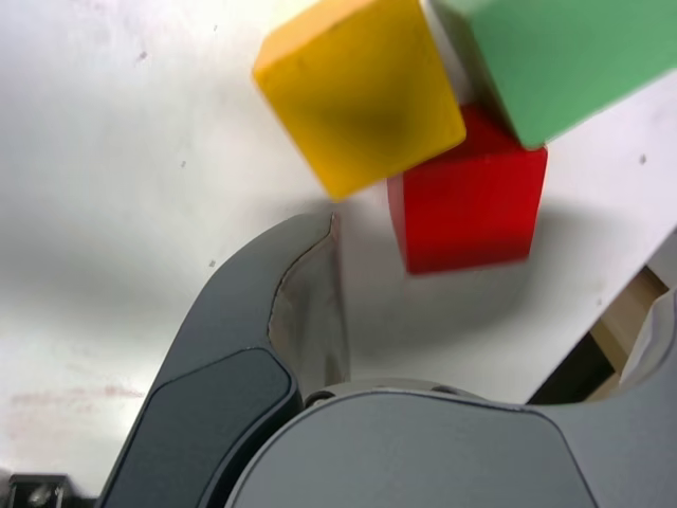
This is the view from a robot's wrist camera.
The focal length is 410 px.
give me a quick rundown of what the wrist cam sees Yellow, red and green blocks are bunched together on a scuffed white surface. Grey gripper parts fill the bottom of the frame, and past the surface's edge at the right there's something brown and a dark gap.
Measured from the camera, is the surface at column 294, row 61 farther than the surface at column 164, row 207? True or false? False
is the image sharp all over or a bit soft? It's a bit soft, with blurry edges on the blocks.
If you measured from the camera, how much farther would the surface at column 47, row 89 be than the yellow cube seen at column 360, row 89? 3.4 centimetres
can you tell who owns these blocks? No, the photo doesn't show who owns them.
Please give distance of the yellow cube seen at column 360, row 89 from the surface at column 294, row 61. 1.6 centimetres
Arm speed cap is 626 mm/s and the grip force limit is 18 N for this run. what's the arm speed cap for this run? The arm speed cap is 626 mm/s.
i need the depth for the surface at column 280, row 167 15.3 centimetres
